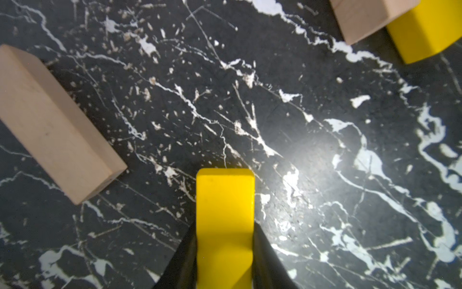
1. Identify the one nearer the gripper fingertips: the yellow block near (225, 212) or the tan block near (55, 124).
the yellow block
